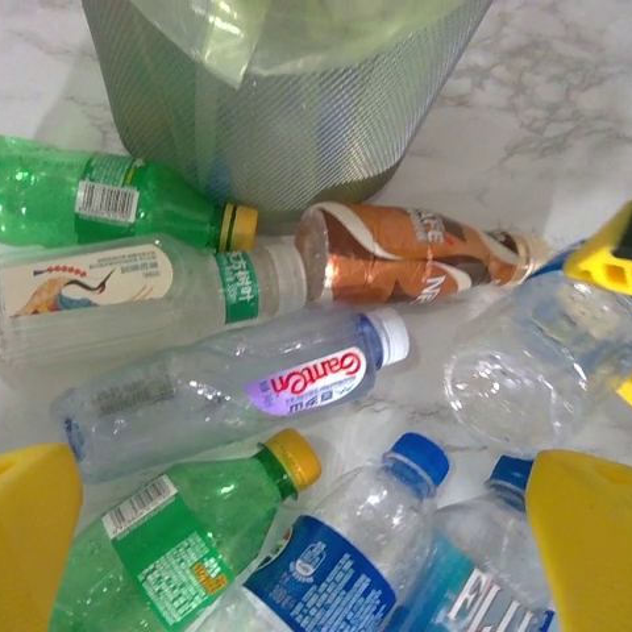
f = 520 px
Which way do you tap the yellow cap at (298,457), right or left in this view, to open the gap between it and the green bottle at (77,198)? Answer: right
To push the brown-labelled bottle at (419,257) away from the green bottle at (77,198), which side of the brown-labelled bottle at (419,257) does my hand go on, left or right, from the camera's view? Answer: left
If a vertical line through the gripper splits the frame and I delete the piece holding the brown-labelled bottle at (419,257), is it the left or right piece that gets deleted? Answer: right
